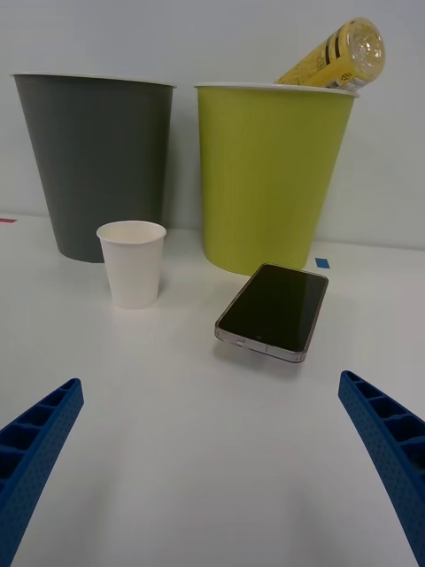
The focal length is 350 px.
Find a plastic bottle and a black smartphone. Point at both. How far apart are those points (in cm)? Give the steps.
Plastic bottle: at (340, 56), depth: about 35.0 cm
Black smartphone: at (274, 309), depth: about 33.0 cm
Gap across the image: about 26.6 cm
Depth gap = 35.0 - 33.0 = 2.0 cm
Straight-line distance = sqrt(gap across the image^2 + depth gap^2) = sqrt(26.6^2 + 2.0^2) = 26.7 cm
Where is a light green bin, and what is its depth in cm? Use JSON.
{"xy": [268, 173], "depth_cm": 40.7}
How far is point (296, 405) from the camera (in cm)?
27.6
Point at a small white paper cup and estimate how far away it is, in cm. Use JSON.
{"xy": [134, 262], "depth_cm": 35.3}
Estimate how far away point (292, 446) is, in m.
0.242
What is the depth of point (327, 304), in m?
0.424
